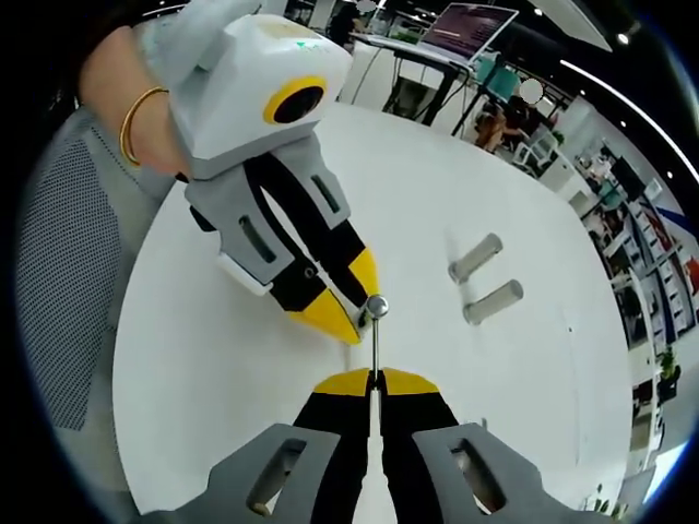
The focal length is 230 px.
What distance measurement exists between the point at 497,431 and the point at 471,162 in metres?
0.47

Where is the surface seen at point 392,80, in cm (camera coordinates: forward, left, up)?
(145.1, -23.1, 153.8)

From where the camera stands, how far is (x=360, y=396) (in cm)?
7.9

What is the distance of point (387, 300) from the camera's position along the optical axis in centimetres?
19.8

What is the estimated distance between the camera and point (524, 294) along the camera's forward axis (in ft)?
0.85

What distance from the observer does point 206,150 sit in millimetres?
63

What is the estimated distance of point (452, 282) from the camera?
23.0 cm

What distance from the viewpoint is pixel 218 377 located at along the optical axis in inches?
4.96

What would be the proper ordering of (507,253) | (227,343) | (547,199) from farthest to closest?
(547,199) > (507,253) > (227,343)

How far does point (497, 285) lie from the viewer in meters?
0.25

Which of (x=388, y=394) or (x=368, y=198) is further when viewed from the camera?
(x=368, y=198)

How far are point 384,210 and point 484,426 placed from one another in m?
0.25

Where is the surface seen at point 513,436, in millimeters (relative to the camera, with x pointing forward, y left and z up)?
(155, -158, -181)

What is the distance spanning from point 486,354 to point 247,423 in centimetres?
22.0

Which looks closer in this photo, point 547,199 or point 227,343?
point 227,343

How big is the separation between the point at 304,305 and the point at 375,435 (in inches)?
4.47

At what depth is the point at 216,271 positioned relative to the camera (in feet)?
0.54

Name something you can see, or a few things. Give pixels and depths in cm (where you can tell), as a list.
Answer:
- thin cotter pin [374, 347]
- held metal pin [377, 307]: 12.0 cm
